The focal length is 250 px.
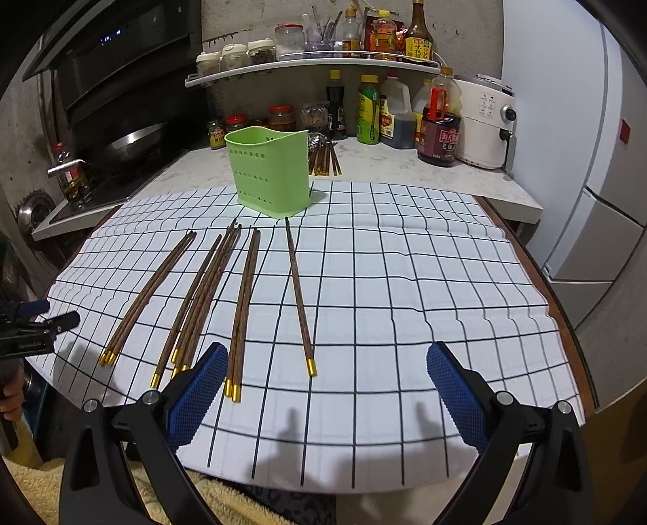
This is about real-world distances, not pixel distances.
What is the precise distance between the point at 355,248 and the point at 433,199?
236 millimetres

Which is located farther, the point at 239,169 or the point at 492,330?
the point at 239,169

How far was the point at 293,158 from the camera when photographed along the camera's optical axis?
34.6 cm

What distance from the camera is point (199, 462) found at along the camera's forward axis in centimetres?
14.8

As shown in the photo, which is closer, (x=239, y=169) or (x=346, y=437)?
(x=346, y=437)

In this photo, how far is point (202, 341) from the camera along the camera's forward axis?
0.236m

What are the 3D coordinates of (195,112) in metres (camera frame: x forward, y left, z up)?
(0.696, 0.497, 0.622)

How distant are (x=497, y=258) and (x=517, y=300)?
8.8cm

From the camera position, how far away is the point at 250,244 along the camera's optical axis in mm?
342

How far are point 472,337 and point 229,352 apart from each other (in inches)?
9.91

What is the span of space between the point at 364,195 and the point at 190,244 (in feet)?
1.061

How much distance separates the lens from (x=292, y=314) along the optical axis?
0.859ft

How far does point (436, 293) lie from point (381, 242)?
11.0 centimetres

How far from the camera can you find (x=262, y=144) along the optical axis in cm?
31.5

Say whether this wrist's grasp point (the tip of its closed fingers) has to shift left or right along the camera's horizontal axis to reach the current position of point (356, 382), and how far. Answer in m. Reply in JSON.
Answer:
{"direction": "right", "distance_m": 0.026}

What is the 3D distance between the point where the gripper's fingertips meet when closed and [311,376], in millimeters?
101

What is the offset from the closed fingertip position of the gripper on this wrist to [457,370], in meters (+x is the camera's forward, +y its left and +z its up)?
(-0.049, -0.048, 0.001)

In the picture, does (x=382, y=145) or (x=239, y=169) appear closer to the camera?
(x=239, y=169)

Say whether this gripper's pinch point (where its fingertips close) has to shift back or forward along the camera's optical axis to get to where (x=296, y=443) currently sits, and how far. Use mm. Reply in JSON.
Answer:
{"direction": "forward", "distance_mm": 40}

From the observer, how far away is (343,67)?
59.2 centimetres

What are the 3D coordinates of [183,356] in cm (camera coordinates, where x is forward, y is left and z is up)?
(22.0, 15.0, -8.4)

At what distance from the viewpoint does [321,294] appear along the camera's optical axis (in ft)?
0.921

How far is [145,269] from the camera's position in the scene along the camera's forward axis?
317 mm

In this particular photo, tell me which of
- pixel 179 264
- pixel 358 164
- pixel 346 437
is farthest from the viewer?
pixel 358 164

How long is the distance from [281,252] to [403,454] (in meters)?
0.281

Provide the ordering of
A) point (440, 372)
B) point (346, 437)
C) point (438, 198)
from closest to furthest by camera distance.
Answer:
1. point (440, 372)
2. point (346, 437)
3. point (438, 198)

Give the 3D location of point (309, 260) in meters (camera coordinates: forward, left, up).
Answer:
(0.323, 0.023, 0.020)
